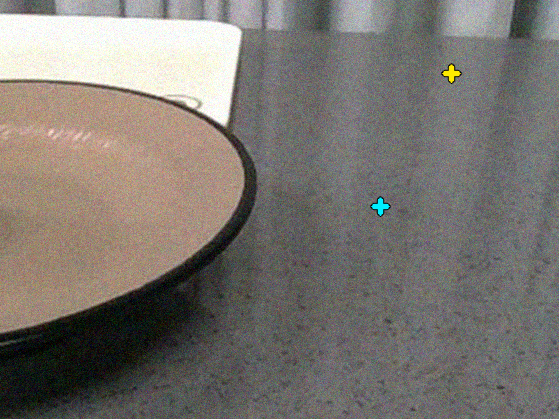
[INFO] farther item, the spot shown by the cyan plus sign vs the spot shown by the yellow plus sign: The spot shown by the yellow plus sign.
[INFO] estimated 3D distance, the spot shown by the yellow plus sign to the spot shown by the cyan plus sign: 0.25m.
